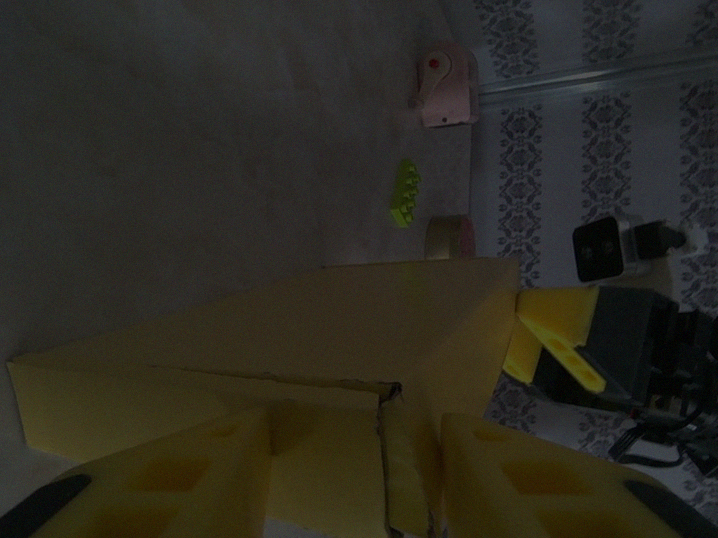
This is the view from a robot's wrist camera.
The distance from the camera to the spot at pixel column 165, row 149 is 8 inches.
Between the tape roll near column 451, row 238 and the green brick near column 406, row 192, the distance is 4 inches.
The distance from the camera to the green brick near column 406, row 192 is 17 inches.
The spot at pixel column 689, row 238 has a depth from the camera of 11 inches.
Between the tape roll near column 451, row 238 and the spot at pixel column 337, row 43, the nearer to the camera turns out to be the spot at pixel column 337, row 43.
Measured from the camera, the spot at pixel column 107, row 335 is 6 inches away.
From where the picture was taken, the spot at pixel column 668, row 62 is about 27 inches away.
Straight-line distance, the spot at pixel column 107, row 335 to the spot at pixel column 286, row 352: 4 inches.
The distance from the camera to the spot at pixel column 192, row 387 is 4 inches.
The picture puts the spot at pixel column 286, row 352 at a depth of 5 inches.
